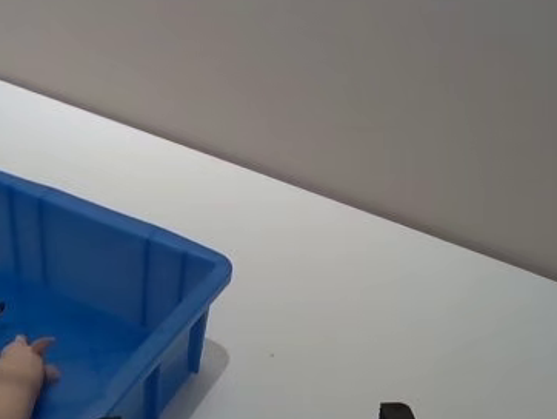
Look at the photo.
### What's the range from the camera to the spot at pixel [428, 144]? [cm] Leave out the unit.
52.1

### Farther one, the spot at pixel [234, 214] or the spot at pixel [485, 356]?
spot at pixel [234, 214]

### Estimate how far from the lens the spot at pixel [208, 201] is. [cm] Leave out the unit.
52.5

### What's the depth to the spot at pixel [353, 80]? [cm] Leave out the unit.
52.3

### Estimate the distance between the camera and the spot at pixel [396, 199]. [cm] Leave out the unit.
55.3

